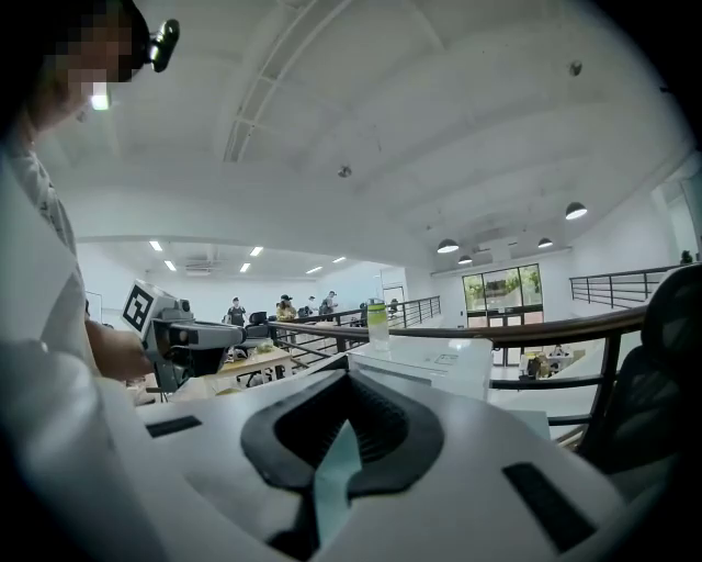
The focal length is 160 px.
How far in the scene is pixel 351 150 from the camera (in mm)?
2222

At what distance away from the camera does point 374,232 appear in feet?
12.551

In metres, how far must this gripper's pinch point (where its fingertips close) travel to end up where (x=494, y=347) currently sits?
0.610

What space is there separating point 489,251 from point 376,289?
4.366 m

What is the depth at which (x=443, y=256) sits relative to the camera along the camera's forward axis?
6135 mm

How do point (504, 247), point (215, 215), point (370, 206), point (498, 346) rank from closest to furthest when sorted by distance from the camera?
point (498, 346) < point (215, 215) < point (370, 206) < point (504, 247)

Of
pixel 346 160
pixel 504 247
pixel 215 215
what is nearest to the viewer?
pixel 215 215

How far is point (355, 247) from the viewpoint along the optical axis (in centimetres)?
342.6

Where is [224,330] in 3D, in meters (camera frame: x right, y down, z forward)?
(-0.170, 0.058, 0.186)

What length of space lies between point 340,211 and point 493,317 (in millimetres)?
6586

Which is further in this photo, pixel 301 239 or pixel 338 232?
pixel 338 232

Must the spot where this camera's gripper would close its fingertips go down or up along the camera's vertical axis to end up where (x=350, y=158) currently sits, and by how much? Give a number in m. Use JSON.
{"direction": "up", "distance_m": 2.230}

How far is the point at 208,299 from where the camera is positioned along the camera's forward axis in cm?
421.2

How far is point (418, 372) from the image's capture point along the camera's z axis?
36.2cm

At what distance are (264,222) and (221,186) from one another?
0.824 meters

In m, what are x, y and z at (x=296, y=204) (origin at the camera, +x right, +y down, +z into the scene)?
(-0.916, -1.380, 2.517)

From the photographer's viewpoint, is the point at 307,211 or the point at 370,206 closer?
the point at 307,211

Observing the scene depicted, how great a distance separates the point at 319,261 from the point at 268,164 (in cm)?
350.5

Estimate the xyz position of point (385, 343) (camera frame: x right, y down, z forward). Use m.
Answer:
(0.109, 0.180, 0.515)

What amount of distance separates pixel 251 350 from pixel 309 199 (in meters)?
2.538

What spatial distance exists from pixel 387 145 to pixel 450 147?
1149mm

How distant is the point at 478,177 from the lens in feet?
8.724

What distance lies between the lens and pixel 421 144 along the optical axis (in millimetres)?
2155

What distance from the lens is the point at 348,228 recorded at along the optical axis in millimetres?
3276

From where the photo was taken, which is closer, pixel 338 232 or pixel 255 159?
pixel 255 159

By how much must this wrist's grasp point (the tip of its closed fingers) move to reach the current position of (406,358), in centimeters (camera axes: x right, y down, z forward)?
(15.8, 14.3, 31.9)

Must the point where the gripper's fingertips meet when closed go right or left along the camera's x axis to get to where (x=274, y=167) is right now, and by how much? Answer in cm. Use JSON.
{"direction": "left", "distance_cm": 125.3}
